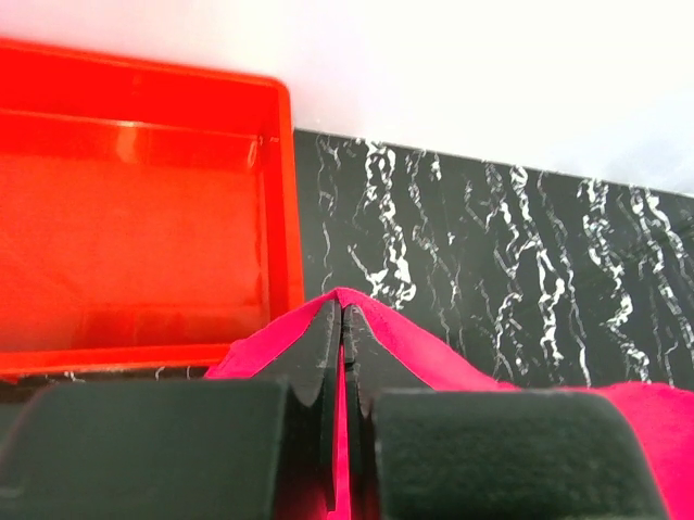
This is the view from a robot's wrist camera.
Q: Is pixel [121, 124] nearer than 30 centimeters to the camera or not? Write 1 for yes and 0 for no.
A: 0
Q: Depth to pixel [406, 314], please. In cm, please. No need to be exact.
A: 46 centimeters
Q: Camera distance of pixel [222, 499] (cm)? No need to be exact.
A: 3 centimeters
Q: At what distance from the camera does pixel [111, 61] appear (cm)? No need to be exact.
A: 39 centimeters
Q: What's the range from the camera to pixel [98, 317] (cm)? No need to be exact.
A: 37 centimeters
